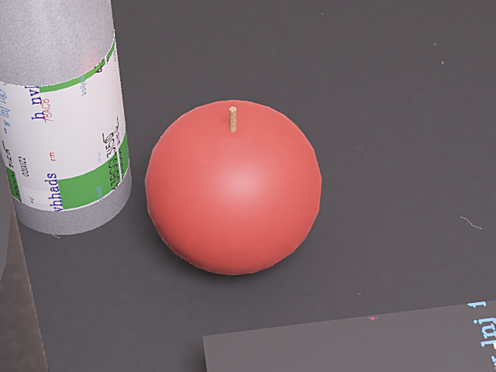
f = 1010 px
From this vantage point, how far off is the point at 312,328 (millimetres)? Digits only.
349
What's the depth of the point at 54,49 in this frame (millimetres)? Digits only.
341
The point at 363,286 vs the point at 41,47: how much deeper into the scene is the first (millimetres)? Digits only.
55
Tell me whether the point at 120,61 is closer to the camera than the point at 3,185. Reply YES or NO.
NO
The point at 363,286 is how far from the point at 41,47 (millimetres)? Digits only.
153
